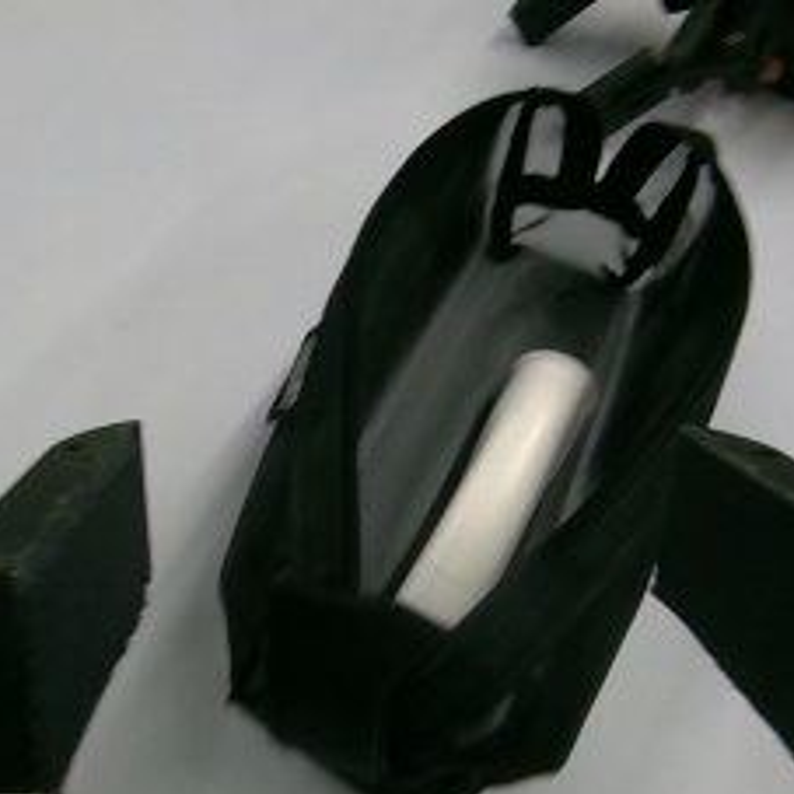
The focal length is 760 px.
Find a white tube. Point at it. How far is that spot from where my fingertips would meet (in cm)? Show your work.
Where the fingertips would meet: pixel (408, 463), depth ≈ 11.2 cm
White tube: pixel (547, 403), depth ≈ 23.0 cm
Forward = object depth - fingertip depth = 23.0 - 11.2 = 11.8 cm
Right of the fingertips ≈ 5.4 cm
Down from the fingertips ≈ -1.1 cm
Total distance = √(forward² + right² + down²) = √(11.8² + 5.4² + (-1.1)²) = 13.0 cm
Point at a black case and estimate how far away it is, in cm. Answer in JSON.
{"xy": [522, 253], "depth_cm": 28.3}
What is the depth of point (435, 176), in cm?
21.2
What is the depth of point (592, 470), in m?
0.225
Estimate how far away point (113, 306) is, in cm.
25.7
